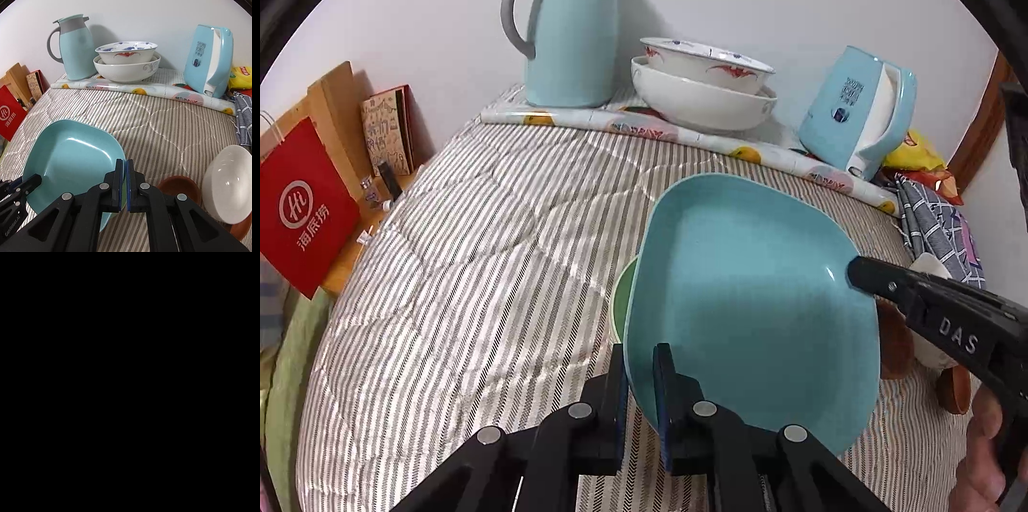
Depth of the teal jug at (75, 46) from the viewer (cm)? The depth is 29.0 cm.
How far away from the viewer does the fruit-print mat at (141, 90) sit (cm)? The fruit-print mat at (141, 90) sits about 28.3 cm away.
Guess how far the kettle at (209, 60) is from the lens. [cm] It's roughly 20.2 cm from the lens.
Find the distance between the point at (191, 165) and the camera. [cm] About 18.0 cm from the camera.
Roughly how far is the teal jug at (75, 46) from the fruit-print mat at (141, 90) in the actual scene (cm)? About 25.3 cm apart.
